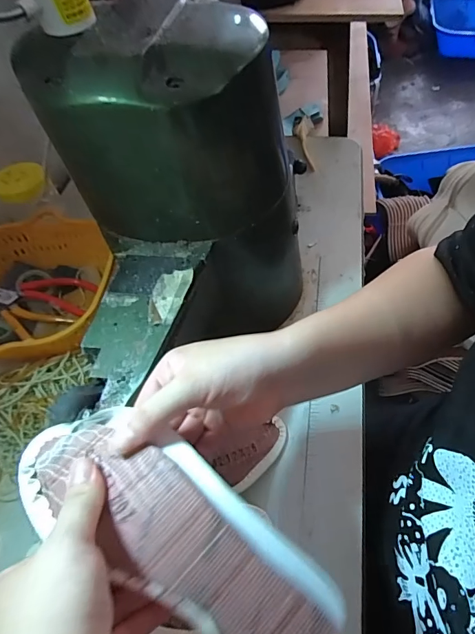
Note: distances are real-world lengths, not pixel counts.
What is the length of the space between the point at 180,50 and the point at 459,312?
30.3 centimetres

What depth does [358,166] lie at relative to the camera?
69.2 centimetres

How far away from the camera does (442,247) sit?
339mm

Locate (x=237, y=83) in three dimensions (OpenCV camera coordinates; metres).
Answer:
(0.006, -0.175, 0.309)

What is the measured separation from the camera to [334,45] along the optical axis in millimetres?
638

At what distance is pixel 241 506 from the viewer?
0.843ft

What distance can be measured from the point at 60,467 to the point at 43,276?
0.389 m

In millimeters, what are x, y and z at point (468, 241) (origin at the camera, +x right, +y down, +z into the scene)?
(197, -63, 304)

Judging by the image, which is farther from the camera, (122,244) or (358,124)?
(358,124)

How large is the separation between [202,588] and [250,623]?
0.036m

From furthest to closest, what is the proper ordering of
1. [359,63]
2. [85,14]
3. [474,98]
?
[474,98] → [359,63] → [85,14]

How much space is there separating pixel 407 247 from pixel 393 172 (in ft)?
2.175

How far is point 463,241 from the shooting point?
1.023 ft

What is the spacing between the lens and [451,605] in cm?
21.6

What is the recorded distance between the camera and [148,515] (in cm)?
25.0

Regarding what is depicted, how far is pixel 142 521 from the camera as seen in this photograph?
9.81 inches

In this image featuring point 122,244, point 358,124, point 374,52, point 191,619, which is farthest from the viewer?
point 374,52

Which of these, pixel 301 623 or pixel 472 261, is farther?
pixel 472 261

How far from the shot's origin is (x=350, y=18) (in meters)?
0.603

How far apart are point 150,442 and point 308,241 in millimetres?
429

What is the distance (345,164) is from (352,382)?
52.0 centimetres

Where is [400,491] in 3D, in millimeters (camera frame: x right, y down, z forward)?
(153, 161, 339)
